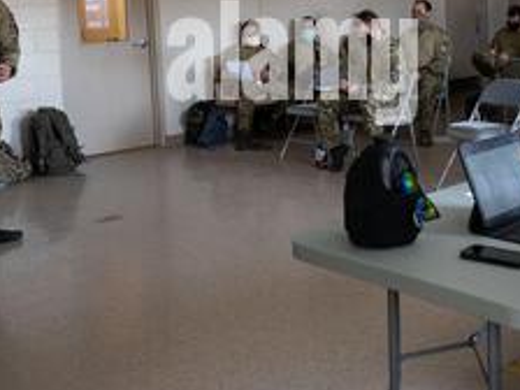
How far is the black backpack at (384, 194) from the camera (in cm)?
177.7
